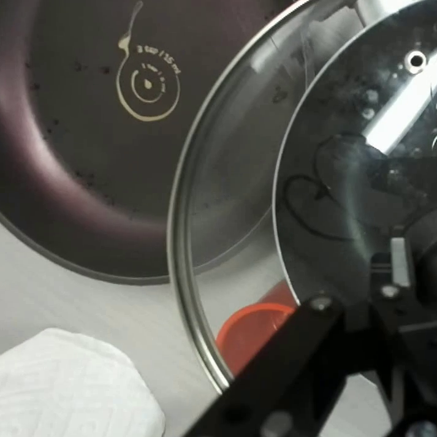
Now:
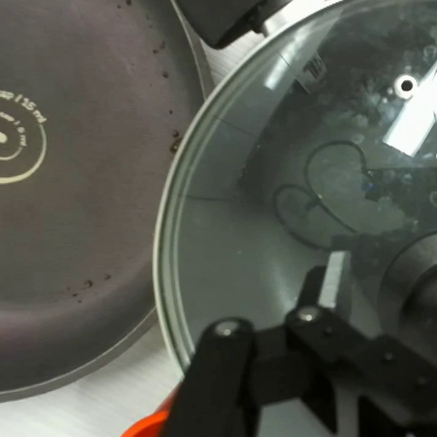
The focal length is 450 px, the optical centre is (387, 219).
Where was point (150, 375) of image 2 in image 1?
[246, 284]
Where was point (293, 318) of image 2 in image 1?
on the gripper
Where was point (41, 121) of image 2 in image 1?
[177, 72]
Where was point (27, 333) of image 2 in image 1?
[160, 240]
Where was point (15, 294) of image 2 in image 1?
[151, 209]
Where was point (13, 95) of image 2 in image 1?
[158, 51]
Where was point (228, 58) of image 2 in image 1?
[328, 28]
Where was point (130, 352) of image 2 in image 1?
[232, 264]
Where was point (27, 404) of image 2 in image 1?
[156, 295]
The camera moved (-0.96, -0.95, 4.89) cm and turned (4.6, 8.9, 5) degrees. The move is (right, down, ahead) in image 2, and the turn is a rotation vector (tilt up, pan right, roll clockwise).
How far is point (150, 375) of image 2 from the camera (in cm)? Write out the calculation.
Same point in image 1: (246, 284)
Lens distortion: small
Corrected for the turn = (246, 284) rotated by (-4.6, -8.9, -5) degrees = (170, 343)
Shift in y = 343 − 375 = -32 px
Pixels from centre = 343 − 219 = 124 px
Depth = (focal length × move down − pixels from centre × move ahead) ÷ shift = (450 × (-0.95) − 124 × 4.89) ÷ (-32) = (-427.5 − 606.36) ÷ (-32) = -1033.86 ÷ (-32) = 32.3 cm
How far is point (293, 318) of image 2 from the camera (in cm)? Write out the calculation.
Same point in image 1: it moves with the camera, so can't triangulate
Estimated depth ≈ 11.4 cm
